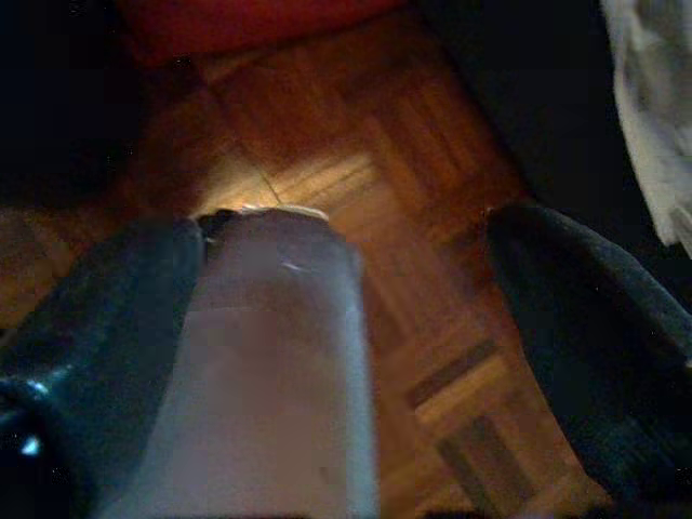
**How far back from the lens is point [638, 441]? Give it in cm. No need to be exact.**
6 centimeters, roughly.

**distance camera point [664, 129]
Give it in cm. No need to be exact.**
Roughly 30 centimeters.

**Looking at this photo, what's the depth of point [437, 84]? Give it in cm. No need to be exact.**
Looks like 53 centimeters.

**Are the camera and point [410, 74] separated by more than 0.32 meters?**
Yes

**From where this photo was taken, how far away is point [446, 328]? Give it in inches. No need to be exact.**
Approximately 21 inches.

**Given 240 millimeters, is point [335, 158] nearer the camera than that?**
No

